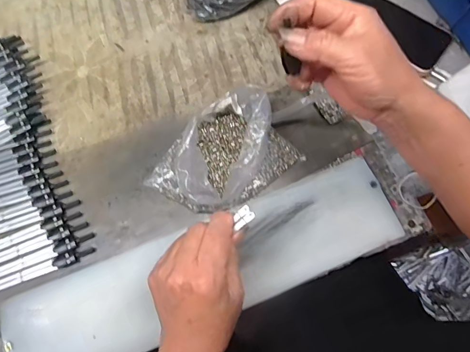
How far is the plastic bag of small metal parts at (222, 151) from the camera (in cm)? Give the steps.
Opposite edges: (146, 184), (268, 95)
Real span ≈ 16.0 cm
Span in the image = √((268 − 146)² + (184 − 95)²) = 151 px
Focal length ≈ 380 px
Depth = focal length × real span ÷ span in the image = 380 × 16.0 ÷ 151 = 40.3 cm
